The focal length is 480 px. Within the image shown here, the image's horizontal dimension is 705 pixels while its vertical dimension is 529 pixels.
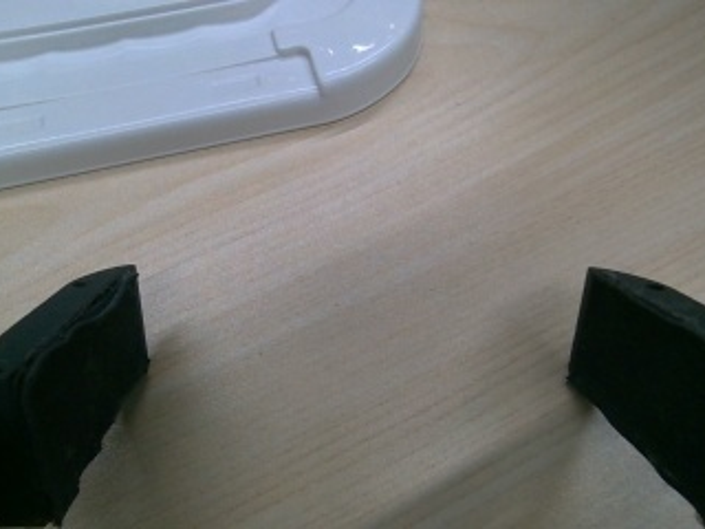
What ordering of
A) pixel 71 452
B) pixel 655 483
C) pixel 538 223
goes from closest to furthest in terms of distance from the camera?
1. pixel 71 452
2. pixel 655 483
3. pixel 538 223

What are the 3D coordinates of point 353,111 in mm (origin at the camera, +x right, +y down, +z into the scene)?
(0, -41, 127)

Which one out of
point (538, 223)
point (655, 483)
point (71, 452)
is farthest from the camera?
point (538, 223)

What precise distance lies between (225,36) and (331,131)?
0.133ft

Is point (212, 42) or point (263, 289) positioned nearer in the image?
point (263, 289)

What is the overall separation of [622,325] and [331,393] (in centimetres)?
5.4

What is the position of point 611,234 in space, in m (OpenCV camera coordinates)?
(0.062, -0.007, 0.119)

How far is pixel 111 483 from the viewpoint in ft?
0.288

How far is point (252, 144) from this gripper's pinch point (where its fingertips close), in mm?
48

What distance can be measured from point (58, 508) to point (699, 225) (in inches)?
5.64

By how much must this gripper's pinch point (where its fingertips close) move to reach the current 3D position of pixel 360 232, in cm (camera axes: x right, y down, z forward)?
(0.1, -1.5, 0.1)

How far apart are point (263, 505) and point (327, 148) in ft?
0.276

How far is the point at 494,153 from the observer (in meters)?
0.127

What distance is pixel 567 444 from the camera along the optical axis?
0.097 metres

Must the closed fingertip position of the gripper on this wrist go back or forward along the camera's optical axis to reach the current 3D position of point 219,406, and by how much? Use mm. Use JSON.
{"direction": "back", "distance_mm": 18}

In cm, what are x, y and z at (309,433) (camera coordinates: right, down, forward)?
(-0.9, 3.3, 9.5)

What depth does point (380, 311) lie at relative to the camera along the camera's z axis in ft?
0.350

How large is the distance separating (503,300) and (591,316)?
0.083ft

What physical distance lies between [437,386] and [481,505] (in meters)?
0.023

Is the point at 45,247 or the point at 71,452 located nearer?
the point at 71,452

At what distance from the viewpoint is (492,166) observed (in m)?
0.125

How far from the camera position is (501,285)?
0.111 m

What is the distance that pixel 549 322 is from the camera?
0.355 ft

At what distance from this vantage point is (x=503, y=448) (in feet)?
0.315

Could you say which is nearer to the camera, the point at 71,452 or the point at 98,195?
the point at 71,452

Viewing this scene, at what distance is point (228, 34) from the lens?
13.0 cm

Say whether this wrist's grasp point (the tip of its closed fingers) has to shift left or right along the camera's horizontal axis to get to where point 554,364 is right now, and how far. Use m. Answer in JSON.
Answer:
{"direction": "right", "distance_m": 0.042}
